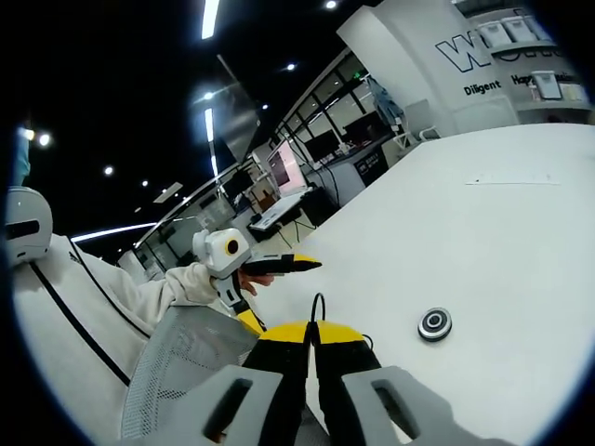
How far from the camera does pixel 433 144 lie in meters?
0.81

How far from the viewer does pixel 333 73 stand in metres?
3.01

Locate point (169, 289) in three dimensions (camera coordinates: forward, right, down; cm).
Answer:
(27.6, -24.7, 11.0)

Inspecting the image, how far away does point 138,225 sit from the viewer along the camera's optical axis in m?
4.11

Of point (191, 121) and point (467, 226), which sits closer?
point (467, 226)

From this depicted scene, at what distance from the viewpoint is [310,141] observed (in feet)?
8.77

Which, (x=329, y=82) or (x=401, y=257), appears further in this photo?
(x=329, y=82)

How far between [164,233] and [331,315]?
234.77 inches

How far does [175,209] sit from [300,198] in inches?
211.46

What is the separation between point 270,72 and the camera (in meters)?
2.59

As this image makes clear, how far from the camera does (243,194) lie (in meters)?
3.96

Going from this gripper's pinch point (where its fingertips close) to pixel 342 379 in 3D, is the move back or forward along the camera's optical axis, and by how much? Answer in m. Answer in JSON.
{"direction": "back", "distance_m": 0.076}

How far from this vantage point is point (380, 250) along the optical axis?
392 millimetres

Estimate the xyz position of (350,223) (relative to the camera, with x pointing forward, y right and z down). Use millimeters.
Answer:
(592, 129, -14)

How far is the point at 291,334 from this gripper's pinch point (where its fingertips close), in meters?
0.05

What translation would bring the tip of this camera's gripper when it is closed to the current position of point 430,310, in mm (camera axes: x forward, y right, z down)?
(66, 147, 40)

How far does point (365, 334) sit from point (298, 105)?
5002 millimetres

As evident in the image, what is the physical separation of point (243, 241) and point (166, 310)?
0.616 ft

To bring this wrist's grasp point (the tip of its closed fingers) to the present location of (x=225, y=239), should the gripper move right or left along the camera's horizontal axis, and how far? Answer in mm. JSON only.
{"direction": "left", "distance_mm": 131}

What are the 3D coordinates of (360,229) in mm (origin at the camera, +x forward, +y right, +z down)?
(519, 142, 5)

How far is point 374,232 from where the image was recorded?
46.8 centimetres

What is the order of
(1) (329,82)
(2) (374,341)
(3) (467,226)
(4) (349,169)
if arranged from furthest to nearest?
(1) (329,82) → (4) (349,169) → (3) (467,226) → (2) (374,341)

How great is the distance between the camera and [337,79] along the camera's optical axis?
3.06m

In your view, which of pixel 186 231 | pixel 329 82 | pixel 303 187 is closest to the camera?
pixel 303 187

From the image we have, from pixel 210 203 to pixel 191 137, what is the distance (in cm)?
238.2

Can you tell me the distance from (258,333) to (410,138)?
2.66 meters

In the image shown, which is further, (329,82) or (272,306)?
(329,82)
